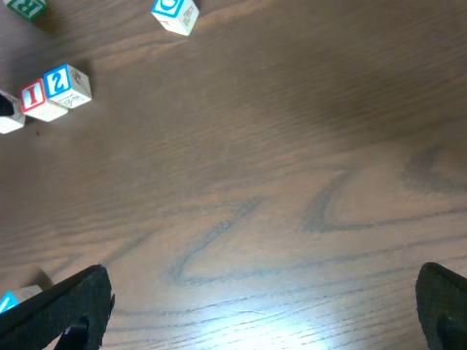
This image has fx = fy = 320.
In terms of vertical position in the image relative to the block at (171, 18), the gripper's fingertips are further down.
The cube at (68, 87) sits 12.1 in from the gripper's fingertips.
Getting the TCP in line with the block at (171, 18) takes 3.4 in left and 3.2 in up.
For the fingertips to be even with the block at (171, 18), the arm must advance 10.3 in.
